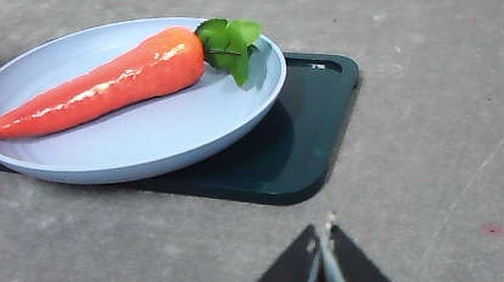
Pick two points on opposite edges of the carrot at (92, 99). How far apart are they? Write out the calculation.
Real size ≈ 12.7 cm
Edge pixels: (19, 136), (202, 45)
Size in pixels = √((202 - 19)² + (136 - 45)²) = 204 px
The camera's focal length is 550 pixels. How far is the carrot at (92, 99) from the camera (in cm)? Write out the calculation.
Distance = focal length × real size / size in pixels = 550 × 12.7 / 204 = 34.2 cm
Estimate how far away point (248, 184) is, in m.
0.313
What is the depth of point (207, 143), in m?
0.301
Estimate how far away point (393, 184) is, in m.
0.318
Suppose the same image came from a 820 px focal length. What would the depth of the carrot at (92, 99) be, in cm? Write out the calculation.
Distance = focal length × real size / size in pixels = 820 × 12.7 / 204 = 51.0 cm
